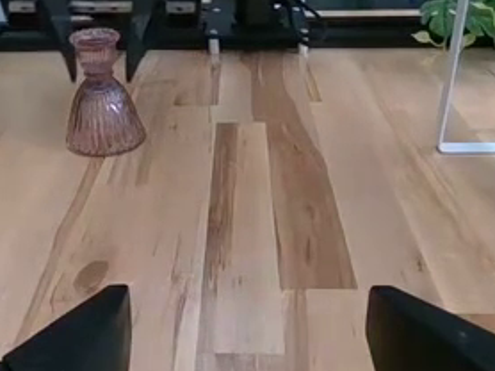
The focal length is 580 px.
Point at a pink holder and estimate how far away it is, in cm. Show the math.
Location: (100, 97)
Edges: (105, 29), (105, 156)
Size in the image = 156 - 29 = 127 px
Actual size ≈ 10.0 cm
Distance = focal length * actual size / size in the image = 580 * 10.0 / 127 = 45.7 cm
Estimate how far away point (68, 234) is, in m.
0.382
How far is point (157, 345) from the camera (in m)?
0.298
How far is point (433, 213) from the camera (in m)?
0.392
